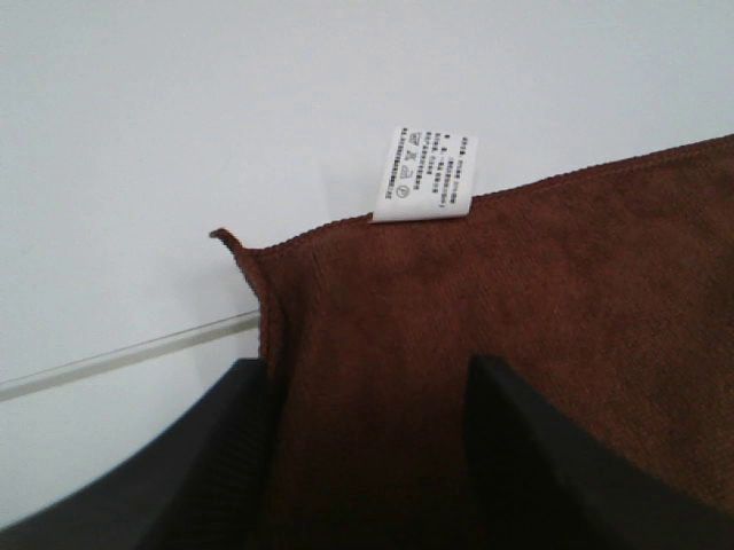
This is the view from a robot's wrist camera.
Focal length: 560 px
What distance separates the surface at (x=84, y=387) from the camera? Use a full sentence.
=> The distance from the camera to the surface at (x=84, y=387) is 5.8 inches.
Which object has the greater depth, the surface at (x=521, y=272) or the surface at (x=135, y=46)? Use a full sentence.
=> Depth comparison of the surface at (x=521, y=272) and the surface at (x=135, y=46): the farther is the surface at (x=135, y=46).
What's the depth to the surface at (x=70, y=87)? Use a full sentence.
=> The range from the camera to the surface at (x=70, y=87) is 9.1 inches.
